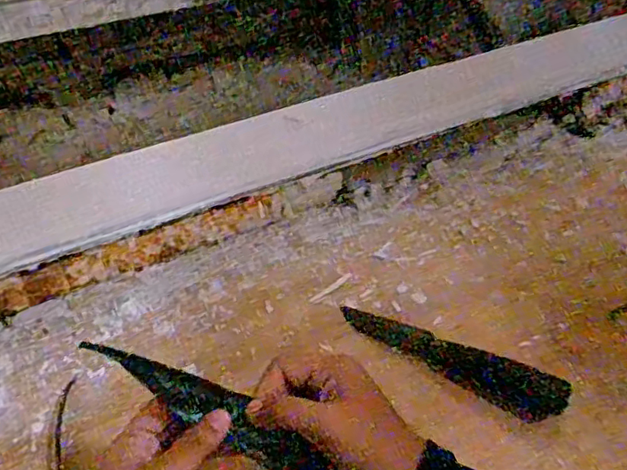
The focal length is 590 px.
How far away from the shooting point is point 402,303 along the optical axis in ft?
1.805

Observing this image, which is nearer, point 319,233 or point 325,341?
point 325,341

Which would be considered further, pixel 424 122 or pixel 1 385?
pixel 424 122

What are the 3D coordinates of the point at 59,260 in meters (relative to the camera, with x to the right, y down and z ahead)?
(-0.233, 0.023, 0.541)

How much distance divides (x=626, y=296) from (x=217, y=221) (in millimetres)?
379

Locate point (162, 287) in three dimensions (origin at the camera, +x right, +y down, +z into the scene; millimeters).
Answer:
(-147, 51, 572)

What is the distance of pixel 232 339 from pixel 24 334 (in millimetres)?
189

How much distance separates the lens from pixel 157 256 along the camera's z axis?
58.3cm

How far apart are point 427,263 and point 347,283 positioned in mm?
86

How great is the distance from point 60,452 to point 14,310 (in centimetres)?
16.0

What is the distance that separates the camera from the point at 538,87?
2.442 feet

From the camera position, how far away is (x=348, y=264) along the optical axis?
0.589m

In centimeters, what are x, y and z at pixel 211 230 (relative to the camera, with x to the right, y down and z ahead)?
(-10.3, -0.5, 59.8)

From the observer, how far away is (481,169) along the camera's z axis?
0.695 metres

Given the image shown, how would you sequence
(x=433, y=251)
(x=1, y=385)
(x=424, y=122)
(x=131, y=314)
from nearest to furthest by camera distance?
(x=1, y=385), (x=131, y=314), (x=433, y=251), (x=424, y=122)

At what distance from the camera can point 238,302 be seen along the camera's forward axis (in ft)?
1.822

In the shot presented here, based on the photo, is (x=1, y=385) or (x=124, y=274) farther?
(x=124, y=274)

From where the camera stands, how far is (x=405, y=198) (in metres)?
0.658

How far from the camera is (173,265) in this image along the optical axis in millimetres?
591

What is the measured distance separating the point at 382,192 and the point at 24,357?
39.5 centimetres

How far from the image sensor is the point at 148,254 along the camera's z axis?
0.577 m

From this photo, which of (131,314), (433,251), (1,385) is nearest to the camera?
(1,385)

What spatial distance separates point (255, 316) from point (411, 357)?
5.74 inches
